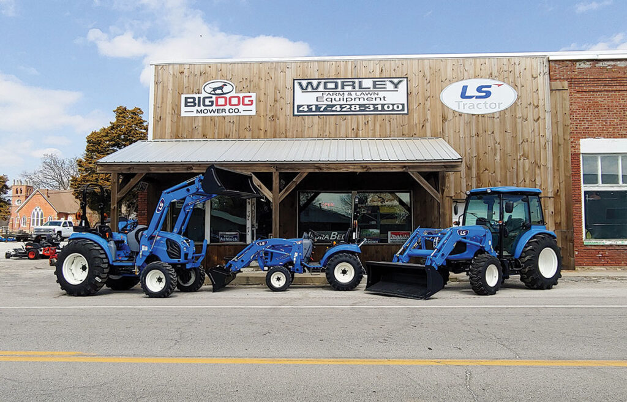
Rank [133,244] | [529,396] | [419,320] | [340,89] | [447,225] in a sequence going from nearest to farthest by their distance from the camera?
[529,396] → [419,320] → [133,244] → [447,225] → [340,89]

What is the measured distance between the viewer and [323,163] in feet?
43.9

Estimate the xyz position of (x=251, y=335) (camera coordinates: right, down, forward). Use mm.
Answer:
(-824, 1782, 6395)

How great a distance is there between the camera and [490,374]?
4695 millimetres

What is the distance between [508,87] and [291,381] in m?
14.3

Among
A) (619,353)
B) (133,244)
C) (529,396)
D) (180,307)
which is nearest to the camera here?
(529,396)

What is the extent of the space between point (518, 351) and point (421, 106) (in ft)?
38.7

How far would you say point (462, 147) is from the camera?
51.7 feet

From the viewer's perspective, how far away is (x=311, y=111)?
53.8 ft

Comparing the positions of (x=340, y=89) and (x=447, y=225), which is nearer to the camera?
(x=447, y=225)

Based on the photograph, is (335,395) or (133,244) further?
(133,244)

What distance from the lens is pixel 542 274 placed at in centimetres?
1092

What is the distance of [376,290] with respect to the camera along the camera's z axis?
10.4 m

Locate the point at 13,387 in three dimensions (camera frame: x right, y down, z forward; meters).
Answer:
(-2.74, 1.70, 4.41)

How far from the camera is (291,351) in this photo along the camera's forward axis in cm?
559

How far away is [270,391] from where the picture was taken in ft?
14.0

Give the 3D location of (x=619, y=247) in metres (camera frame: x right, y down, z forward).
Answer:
(9.78, 1.50, 15.41)

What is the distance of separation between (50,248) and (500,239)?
22.3m

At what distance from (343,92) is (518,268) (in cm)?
835

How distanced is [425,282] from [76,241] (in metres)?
7.61

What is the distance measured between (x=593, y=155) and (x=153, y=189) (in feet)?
48.2

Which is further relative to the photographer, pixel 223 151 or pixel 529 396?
pixel 223 151

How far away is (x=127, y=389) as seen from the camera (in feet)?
14.3
